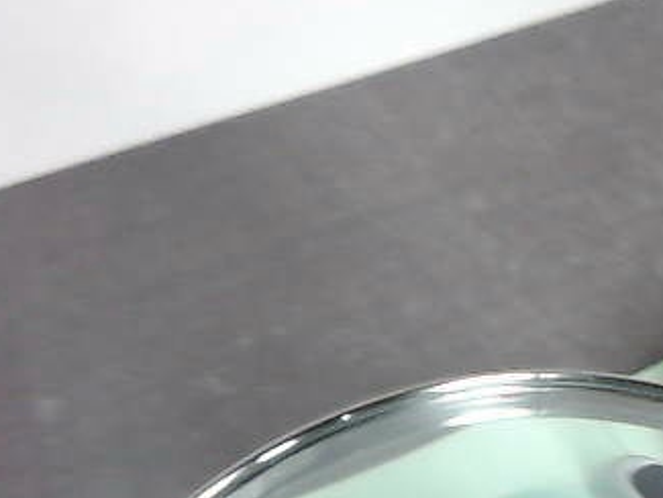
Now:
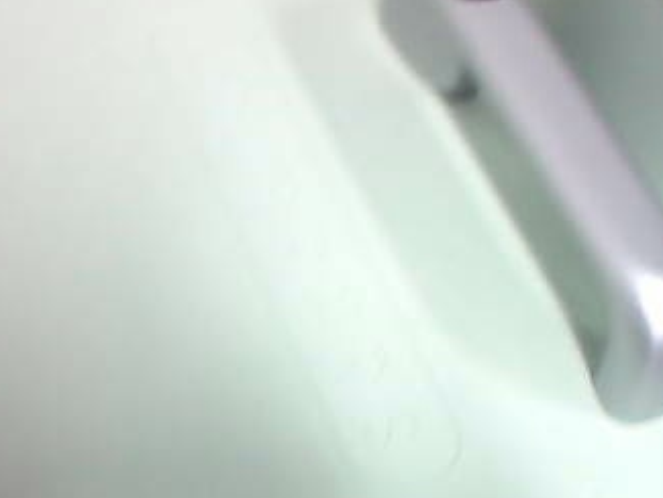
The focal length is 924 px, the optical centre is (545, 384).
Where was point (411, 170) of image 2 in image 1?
out of view
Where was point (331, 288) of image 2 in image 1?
out of view
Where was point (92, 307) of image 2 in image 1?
out of view
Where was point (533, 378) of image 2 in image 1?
out of view
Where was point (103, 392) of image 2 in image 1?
out of view
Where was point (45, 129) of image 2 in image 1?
out of view
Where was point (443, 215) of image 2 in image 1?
out of view
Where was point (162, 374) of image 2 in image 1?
out of view
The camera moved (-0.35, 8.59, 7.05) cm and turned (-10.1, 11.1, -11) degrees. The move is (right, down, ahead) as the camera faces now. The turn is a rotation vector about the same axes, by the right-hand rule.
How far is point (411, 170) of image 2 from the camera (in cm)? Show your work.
Same point in image 1: out of view, so can't triangulate
Depth ≈ 24.9 cm
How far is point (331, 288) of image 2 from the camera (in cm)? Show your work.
Same point in image 1: out of view, so can't triangulate
Depth ≈ 22.5 cm
